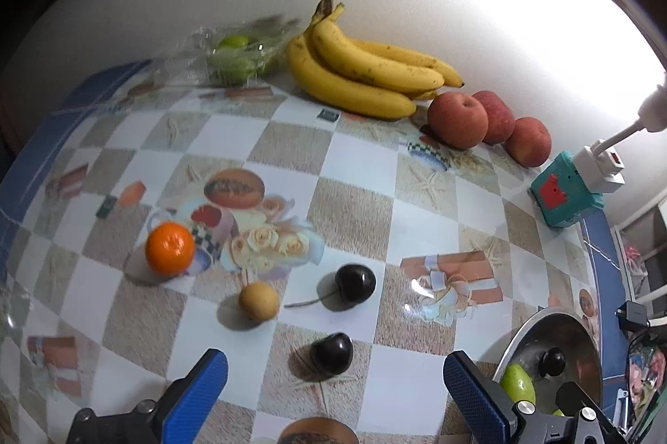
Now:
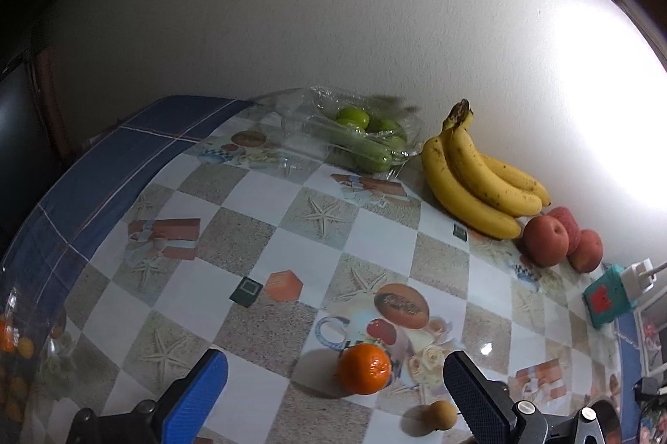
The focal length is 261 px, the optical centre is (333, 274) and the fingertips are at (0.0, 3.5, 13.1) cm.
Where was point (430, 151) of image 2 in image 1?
[292, 47]
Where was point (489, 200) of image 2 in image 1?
[361, 77]
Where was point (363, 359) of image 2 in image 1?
[155, 234]
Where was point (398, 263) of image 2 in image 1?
[237, 151]
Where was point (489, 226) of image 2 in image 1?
[367, 104]
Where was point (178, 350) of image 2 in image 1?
[61, 267]
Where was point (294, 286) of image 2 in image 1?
[138, 192]
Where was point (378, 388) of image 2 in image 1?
[183, 269]
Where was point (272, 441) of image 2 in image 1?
[108, 332]
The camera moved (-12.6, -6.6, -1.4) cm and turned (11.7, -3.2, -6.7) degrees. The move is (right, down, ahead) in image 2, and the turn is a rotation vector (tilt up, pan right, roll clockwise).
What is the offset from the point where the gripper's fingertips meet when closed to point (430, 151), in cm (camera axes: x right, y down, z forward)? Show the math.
Same point in image 1: (292, 47)
Lens distortion: too large to triangulate
Depth ≈ 27.8 cm
Right of the camera ≈ 12.0 cm
Down from the camera ≈ -15.2 cm
From the fingertips = (right, down, depth) − fingertips = (12.0, -15.2, 27.8) − (0.0, 3.5, 13.1) = (12.0, -18.7, 14.7) cm
Is that point where the fingertips would close? no
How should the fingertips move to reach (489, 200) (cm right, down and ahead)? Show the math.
Same point in image 1: (361, 77)
Lens distortion: too large to triangulate
Depth ≈ 26.7 cm
Right of the camera ≈ 19.1 cm
Down from the camera ≈ -9.1 cm
From the fingertips = (right, down, depth) − fingertips = (19.1, -9.1, 26.7) − (0.0, 3.5, 13.1) = (19.1, -12.6, 13.6) cm
Is that point where the fingertips would close? no
